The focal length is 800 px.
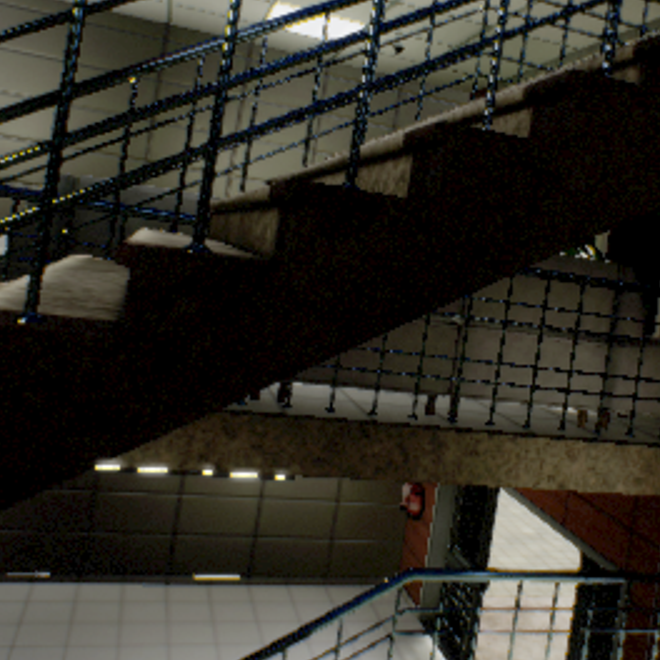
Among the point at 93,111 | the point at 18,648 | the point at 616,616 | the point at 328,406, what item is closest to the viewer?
the point at 328,406

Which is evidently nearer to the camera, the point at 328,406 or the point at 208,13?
the point at 328,406

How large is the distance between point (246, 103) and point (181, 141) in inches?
36.5

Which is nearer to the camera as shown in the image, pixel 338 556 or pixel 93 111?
pixel 93 111

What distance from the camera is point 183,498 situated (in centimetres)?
1053

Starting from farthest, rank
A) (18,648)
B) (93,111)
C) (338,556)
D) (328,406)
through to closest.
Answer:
(338,556) > (93,111) > (18,648) > (328,406)

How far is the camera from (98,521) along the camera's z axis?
408 inches

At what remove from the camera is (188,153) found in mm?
1634

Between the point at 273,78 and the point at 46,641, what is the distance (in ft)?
22.2

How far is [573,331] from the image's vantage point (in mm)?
4921

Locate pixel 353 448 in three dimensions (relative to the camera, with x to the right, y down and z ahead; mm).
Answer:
(157, 619, 4444)

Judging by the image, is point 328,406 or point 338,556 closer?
point 328,406

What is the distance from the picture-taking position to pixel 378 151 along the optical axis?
2.06 metres

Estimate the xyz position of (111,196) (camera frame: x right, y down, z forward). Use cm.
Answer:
(-113, -73, 437)

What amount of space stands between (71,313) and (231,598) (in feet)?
30.2

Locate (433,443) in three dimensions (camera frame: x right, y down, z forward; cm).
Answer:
(61, 62, 454)

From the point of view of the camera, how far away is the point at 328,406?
480 cm

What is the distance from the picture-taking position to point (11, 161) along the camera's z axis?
5.16ft

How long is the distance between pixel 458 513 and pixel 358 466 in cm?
603

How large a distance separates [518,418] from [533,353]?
0.48 m

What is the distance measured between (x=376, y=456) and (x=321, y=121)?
21.9 feet

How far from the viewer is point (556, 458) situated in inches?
185

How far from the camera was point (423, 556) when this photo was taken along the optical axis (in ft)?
34.2
